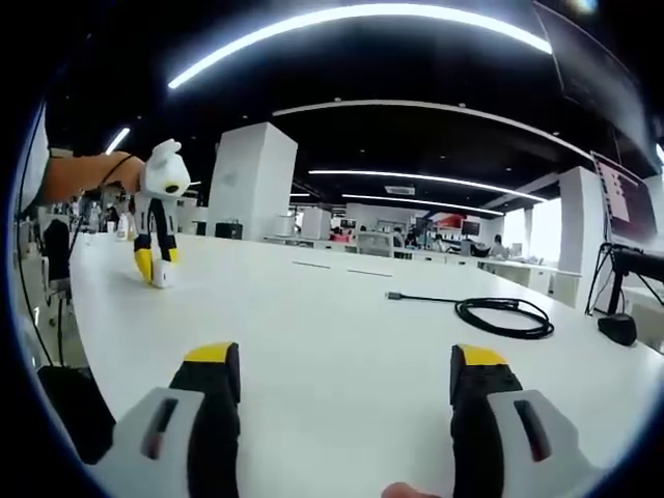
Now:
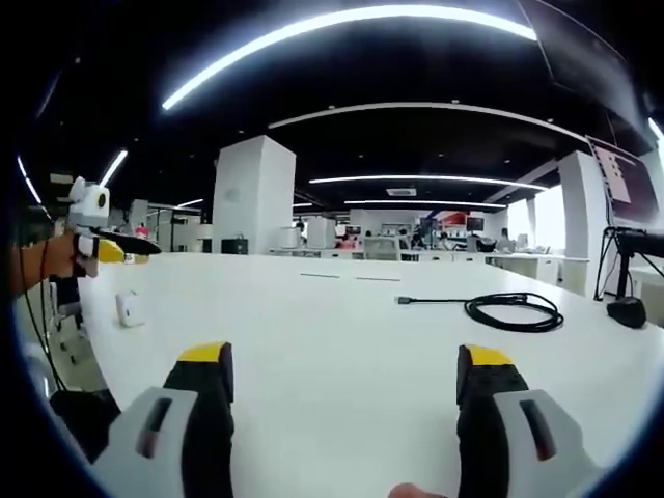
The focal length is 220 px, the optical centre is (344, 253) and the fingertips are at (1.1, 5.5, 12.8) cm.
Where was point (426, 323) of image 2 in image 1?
[416, 320]
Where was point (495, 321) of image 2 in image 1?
[486, 324]
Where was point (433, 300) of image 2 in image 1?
[424, 298]
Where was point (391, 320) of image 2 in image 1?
[384, 316]
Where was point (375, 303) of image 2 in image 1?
[367, 298]
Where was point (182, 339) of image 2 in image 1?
[180, 327]
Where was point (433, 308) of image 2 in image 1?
[423, 306]
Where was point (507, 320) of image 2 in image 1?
[498, 324]
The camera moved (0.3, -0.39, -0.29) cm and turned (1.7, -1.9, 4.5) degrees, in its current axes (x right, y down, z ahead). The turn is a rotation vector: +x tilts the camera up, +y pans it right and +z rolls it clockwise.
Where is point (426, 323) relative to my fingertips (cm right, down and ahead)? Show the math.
Same point in image 1: (416, 320)
Lens distortion: small
Corrected for the turn = (416, 320) rotated by (-1.7, 1.9, -4.5) degrees = (430, 322)
Shift in x = 430 − 426 = 4 px, too small to triangulate
Depth by eye ≈ 25.5 cm
Right of the camera ≈ 10.5 cm
Down from the camera ≈ 8.9 cm
From the fingertips = (right, down, depth) − fingertips = (10.5, 8.9, 25.5) − (1.1, 5.5, 12.8) = (9.4, 3.4, 12.7) cm
Between the fingers? no
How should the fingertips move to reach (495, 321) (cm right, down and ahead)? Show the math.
Same point in image 1: (486, 324)
Lens distortion: too large to triangulate
Depth by eye ≈ 21.4 cm
Right of the camera ≈ 18.5 cm
Down from the camera ≈ 8.3 cm
From the fingertips = (right, down, depth) − fingertips = (18.5, 8.3, 21.4) − (1.1, 5.5, 12.8) = (17.4, 2.8, 8.6) cm
Between the fingers? no
